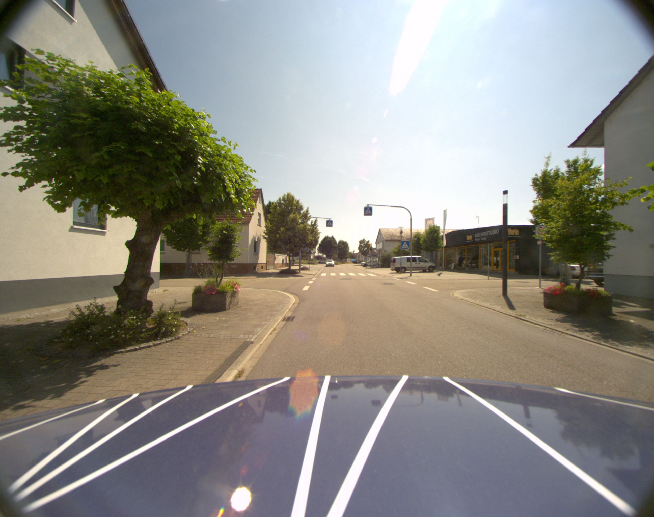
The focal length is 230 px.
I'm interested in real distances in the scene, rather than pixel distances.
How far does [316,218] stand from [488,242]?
1758 centimetres

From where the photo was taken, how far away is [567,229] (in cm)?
694

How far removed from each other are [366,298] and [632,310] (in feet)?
27.0

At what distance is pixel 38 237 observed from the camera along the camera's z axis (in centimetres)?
566

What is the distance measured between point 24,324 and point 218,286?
407cm

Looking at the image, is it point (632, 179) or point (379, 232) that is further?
point (379, 232)

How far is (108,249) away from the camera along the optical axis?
24.3 ft

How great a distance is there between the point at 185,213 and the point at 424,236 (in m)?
27.4

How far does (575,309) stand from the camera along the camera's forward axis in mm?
6544

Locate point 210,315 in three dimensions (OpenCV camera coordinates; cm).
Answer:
(-337, 157, 659)

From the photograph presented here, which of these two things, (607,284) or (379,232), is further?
(379,232)

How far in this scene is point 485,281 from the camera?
57.5 feet

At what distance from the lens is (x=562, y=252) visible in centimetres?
691

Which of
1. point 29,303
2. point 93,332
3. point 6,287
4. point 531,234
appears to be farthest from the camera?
point 531,234

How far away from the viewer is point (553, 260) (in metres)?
7.29

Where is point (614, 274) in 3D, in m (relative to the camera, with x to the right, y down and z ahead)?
(11.09, 0.51, 8.90)

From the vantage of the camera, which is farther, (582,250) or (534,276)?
(534,276)

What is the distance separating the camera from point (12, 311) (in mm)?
5154

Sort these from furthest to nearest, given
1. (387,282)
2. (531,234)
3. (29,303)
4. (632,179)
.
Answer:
(531,234) > (387,282) > (632,179) > (29,303)

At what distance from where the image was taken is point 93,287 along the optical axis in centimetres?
696

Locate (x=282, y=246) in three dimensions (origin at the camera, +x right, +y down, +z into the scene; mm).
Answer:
(-4128, -1378, 20890)

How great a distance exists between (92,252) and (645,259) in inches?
717

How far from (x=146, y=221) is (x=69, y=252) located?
3935mm
